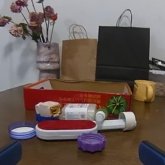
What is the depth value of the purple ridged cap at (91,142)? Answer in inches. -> It's about 12.6 in away.
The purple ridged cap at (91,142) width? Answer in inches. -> 2.0 in wide.
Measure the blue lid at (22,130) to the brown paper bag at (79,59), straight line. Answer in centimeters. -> It comes to 61.6 cm.
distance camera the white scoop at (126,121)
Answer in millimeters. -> 398 mm from the camera.
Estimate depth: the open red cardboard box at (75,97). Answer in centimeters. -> I'd estimate 51.2 cm.
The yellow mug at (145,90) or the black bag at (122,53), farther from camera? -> The black bag, it's more distant.
